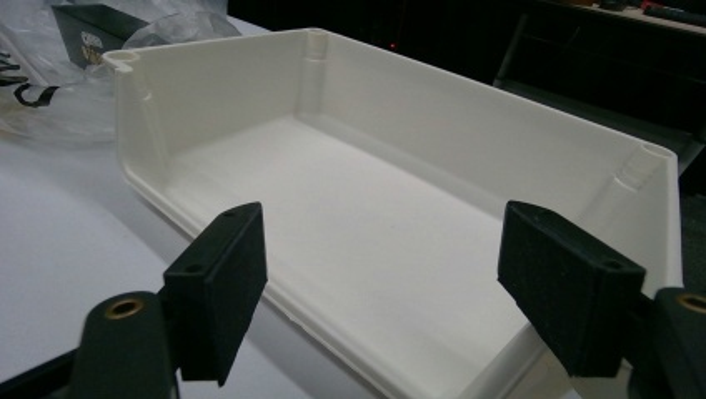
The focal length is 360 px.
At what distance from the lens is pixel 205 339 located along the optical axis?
0.066 m

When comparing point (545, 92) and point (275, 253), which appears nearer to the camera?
point (275, 253)

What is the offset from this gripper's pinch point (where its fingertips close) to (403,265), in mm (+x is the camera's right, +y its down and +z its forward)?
(23, 34, 110)

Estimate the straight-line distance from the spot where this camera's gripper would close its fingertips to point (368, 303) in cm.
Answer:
9.8

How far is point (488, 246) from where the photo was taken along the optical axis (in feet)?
0.819

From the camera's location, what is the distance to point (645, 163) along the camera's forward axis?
0.221 meters

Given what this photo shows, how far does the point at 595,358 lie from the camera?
2.73 inches

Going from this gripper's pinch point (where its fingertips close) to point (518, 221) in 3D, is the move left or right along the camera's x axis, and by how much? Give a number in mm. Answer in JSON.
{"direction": "right", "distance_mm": 33}

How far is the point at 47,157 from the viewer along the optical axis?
254mm

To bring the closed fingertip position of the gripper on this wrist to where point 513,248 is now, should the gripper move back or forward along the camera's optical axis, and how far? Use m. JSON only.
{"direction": "back", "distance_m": 0.020}

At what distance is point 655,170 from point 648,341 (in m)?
0.201

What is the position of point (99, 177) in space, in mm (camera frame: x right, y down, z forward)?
(-173, -15, 246)

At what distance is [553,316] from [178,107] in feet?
0.869

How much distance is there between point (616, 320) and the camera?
0.067 metres

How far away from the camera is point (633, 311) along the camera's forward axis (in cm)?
6.7

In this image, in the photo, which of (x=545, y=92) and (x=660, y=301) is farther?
(x=545, y=92)

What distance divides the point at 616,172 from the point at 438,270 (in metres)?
0.136

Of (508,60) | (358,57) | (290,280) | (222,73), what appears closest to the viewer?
(290,280)

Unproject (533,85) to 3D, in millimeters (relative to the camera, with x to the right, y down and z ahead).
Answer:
(889, -558, 1765)

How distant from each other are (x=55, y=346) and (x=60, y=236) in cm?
7.2

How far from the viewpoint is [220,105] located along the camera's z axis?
28.9 cm

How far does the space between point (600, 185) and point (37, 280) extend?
33.5cm

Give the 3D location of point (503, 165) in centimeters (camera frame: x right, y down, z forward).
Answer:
(11.8, -2.6, 28.2)

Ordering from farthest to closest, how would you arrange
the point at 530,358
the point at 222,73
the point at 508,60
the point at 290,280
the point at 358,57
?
the point at 508,60 → the point at 358,57 → the point at 222,73 → the point at 290,280 → the point at 530,358

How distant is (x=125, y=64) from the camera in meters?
0.204

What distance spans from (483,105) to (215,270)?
0.258 m
